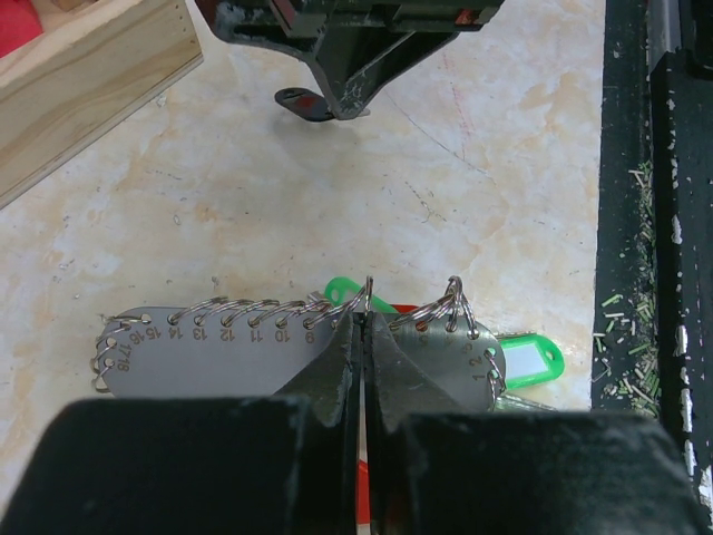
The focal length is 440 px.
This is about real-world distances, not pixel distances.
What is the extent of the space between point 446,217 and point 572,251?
6.9cm

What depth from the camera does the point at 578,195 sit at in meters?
0.245

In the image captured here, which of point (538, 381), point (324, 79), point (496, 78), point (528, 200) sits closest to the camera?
point (324, 79)

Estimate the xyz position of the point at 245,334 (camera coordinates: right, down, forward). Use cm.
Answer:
(-3.9, 2.2, 14.6)

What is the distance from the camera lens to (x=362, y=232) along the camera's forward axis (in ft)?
0.755

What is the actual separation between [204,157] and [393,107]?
117 millimetres

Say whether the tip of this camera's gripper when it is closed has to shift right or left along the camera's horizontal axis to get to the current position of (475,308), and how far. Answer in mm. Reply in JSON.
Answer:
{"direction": "right", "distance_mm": 55}

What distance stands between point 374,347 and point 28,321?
187mm

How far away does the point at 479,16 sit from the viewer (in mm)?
147

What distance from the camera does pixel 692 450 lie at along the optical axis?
0.623 ft

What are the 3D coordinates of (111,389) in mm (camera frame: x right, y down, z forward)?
(-91, 44, 156)

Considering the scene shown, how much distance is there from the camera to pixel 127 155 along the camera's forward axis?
0.802ft

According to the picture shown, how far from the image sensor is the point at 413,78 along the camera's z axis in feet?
0.909

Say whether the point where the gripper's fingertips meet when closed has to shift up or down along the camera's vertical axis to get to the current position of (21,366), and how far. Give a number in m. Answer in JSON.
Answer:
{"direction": "down", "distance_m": 0.025}

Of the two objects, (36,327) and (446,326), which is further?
(36,327)

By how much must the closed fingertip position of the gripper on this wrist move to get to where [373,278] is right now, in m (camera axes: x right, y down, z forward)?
(0.005, -0.014, 0.071)

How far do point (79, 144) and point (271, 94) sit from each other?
112mm

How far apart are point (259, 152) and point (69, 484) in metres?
0.236

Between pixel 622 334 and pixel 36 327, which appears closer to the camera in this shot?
pixel 36 327

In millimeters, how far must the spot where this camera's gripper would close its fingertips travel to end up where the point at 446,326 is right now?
28

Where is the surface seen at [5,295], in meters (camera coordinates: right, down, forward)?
(-0.173, 0.013, 0.208)

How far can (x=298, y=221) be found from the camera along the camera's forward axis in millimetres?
231

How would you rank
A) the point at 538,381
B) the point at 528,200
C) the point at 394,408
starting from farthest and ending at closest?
1. the point at 528,200
2. the point at 538,381
3. the point at 394,408

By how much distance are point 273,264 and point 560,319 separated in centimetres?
14.6

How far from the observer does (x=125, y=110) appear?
0.825 feet

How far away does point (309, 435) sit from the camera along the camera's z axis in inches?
1.57

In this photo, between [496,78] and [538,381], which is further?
[496,78]
